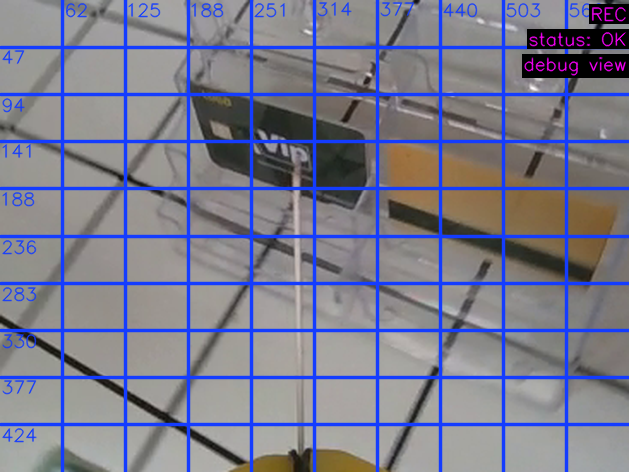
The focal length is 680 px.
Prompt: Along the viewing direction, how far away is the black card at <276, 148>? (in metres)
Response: 0.300 m

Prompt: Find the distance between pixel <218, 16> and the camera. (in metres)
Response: 0.421 m

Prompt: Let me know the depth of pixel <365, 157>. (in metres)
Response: 0.275 m

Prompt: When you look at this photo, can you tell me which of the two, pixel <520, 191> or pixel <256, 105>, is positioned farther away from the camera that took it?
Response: Pixel <256, 105>

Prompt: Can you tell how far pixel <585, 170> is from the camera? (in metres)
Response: 0.324 m

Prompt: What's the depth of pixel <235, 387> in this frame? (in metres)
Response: 0.308 m

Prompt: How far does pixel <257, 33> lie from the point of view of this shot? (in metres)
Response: 0.408 m

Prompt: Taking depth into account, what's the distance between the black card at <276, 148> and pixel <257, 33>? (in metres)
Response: 0.137 m

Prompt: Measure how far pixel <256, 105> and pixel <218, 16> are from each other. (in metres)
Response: 0.163 m

